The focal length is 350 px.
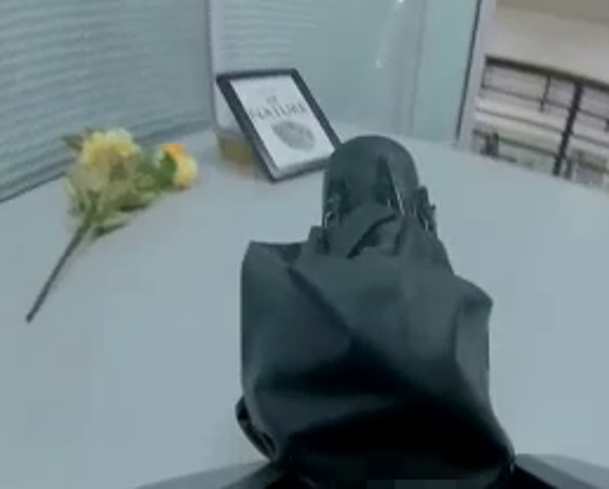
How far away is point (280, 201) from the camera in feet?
1.644

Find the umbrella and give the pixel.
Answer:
(372, 325)

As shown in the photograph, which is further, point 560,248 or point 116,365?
point 560,248

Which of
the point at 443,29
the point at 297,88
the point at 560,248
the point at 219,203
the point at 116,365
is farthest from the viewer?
the point at 443,29

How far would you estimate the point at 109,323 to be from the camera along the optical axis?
30.4 centimetres

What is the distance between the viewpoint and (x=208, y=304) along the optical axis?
31.9 centimetres

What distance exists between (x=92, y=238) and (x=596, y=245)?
0.656 m

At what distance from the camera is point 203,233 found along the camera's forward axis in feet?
1.412

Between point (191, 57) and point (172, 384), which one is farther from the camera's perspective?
point (191, 57)

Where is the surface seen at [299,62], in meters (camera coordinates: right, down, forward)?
(-0.031, -0.543, 1.038)

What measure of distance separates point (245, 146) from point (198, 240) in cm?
26.5

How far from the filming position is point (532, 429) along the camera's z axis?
179 mm

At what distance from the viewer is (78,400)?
235 mm

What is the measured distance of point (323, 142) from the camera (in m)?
0.619

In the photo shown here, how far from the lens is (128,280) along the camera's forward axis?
356 millimetres

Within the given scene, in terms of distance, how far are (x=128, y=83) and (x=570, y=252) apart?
2.745 ft

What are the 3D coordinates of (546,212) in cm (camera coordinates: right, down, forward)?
(37.0, -6.0, 46.9)

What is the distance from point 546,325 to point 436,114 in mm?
2192
